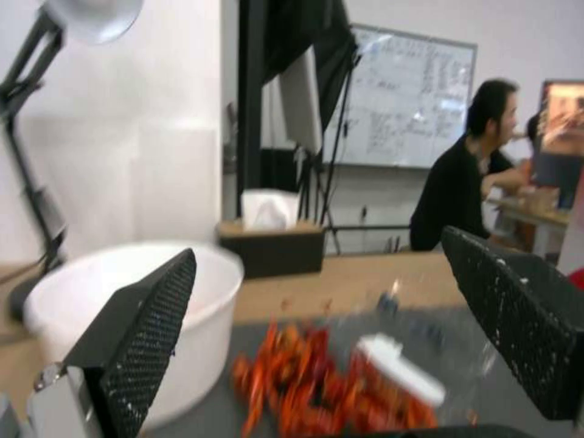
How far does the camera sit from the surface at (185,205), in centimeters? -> About 63.1 cm.
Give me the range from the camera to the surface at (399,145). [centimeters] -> About 266.7 cm.
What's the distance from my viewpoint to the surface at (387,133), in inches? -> About 102.9 in.
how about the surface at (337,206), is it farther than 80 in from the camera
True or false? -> True.
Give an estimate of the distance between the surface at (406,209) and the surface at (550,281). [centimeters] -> About 315.7 cm.
